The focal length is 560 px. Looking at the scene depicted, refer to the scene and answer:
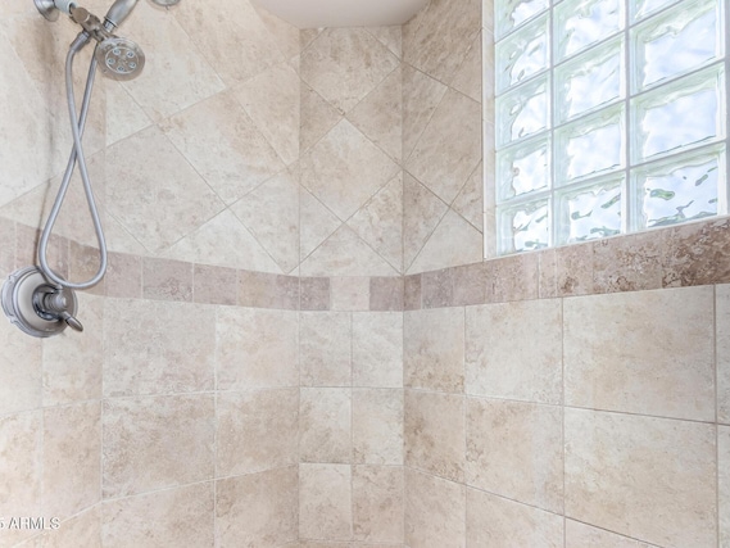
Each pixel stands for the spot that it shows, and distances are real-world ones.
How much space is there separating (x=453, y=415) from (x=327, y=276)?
675mm

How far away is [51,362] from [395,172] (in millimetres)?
1275

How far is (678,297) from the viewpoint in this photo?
113 centimetres

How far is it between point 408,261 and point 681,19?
110 cm

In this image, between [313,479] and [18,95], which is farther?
[313,479]

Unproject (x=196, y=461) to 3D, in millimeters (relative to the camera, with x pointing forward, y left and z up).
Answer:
(1746, 520, -581)

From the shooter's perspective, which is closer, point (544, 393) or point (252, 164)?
point (544, 393)

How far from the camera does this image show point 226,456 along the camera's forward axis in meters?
1.82

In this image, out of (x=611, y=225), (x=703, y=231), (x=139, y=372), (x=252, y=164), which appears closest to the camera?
(x=703, y=231)

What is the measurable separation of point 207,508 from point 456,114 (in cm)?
149

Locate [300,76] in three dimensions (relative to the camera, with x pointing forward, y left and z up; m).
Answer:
(2.14, 0.24, 0.76)

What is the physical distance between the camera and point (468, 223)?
5.72 ft

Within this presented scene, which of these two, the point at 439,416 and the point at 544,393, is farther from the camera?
the point at 439,416

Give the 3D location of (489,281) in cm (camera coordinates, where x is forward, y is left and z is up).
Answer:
(164, -37, -2)

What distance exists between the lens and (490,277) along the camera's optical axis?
5.38 feet

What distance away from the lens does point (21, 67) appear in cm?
128

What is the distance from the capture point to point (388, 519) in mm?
1999

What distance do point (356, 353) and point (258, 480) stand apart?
54 cm

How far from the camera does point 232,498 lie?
72.2 inches

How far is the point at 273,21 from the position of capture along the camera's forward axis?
2.08m

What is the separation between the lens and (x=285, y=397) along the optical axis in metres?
1.99

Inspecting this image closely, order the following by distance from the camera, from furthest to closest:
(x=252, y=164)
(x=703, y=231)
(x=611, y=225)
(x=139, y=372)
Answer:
(x=252, y=164)
(x=139, y=372)
(x=611, y=225)
(x=703, y=231)

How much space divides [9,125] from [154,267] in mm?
569
